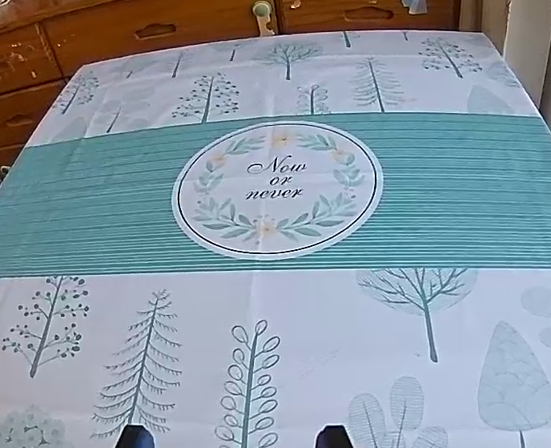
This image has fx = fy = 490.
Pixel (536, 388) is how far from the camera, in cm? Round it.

Measured from the camera, pixel (536, 388) is 31 centimetres away.

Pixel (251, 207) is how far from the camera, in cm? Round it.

Measured from the camera, pixel (251, 207) is 47 centimetres away.

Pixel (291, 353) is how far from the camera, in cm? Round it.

Measured from the camera, pixel (291, 353) is 36 centimetres away.

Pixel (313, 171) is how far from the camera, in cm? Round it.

Measured from the camera, pixel (313, 171) is 50 centimetres away.

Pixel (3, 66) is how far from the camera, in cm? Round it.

Measured from the camera, pixel (3, 66) is 104 centimetres away.

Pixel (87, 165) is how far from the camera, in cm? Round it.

Measured from the camera, pixel (87, 165) is 57 centimetres away.

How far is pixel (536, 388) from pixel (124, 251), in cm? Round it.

As the crow flies, pixel (536, 388) to pixel (124, 251) is 38 centimetres.

